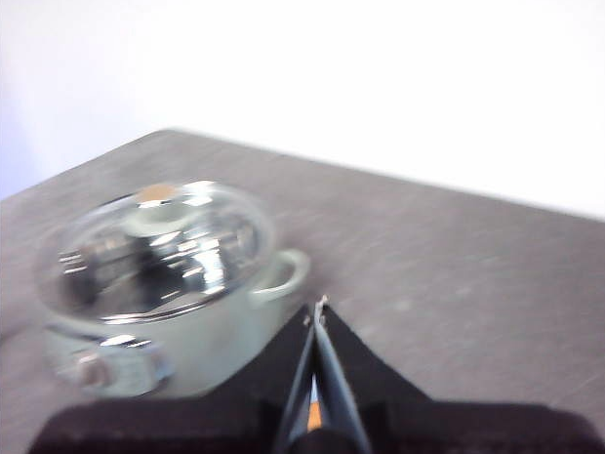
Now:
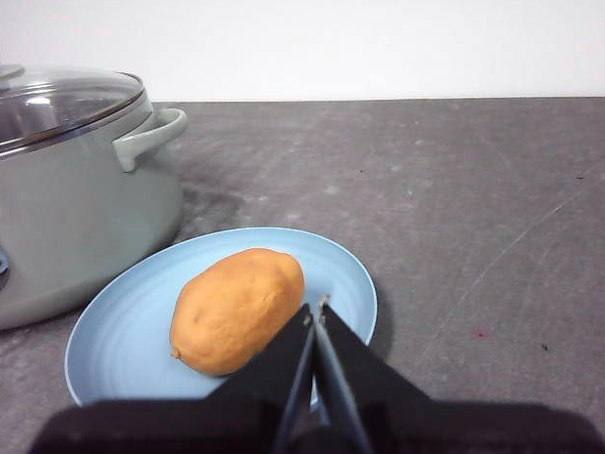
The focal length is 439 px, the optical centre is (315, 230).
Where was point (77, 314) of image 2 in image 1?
hidden
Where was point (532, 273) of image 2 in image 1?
hidden
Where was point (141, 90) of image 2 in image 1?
[273, 239]
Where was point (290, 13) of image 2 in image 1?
[394, 104]
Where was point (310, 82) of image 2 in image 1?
[402, 162]
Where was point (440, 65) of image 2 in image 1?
[526, 175]
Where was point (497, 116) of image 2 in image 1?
[569, 242]
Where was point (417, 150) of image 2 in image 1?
[485, 272]
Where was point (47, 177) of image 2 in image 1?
[207, 321]
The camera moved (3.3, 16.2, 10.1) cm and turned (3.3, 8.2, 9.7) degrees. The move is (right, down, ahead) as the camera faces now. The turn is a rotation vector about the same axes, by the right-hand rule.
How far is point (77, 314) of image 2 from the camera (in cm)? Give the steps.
Match in image 1: hidden, so can't triangulate
Estimated depth ≈ 33.9 cm
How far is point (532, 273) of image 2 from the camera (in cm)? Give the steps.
Match in image 1: hidden, so can't triangulate
Estimated depth ≈ 32.9 cm
